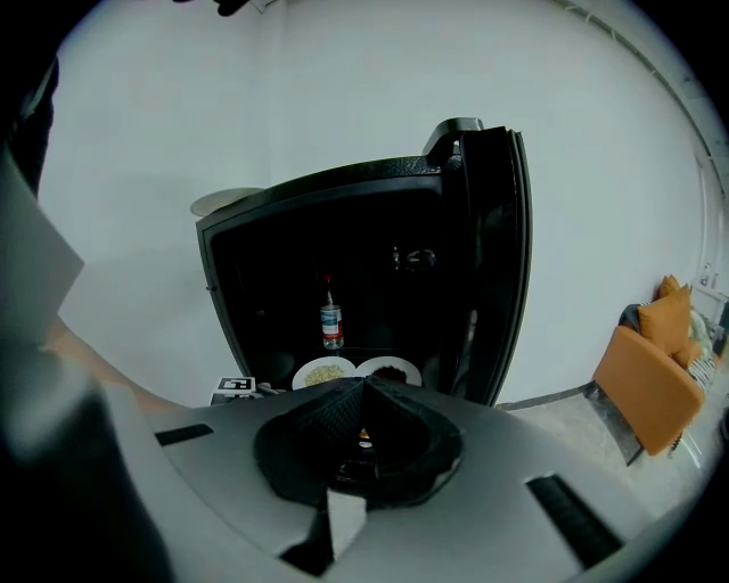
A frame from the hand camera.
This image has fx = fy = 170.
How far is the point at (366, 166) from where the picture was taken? 5.6 in
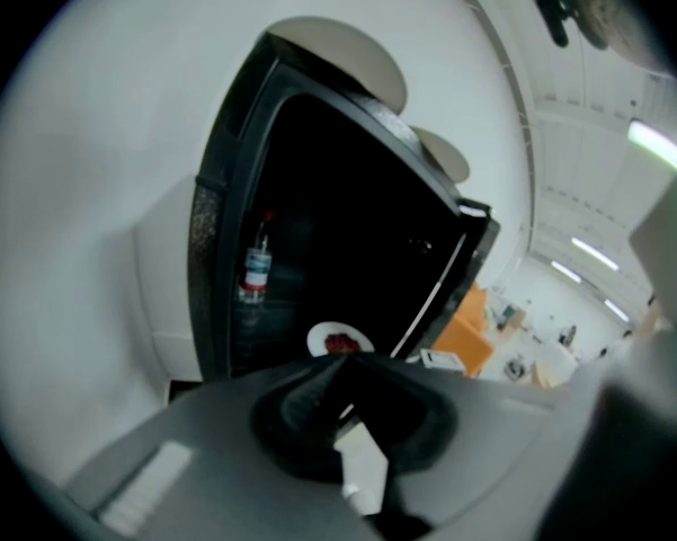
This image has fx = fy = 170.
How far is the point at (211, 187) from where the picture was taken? 3.4 in
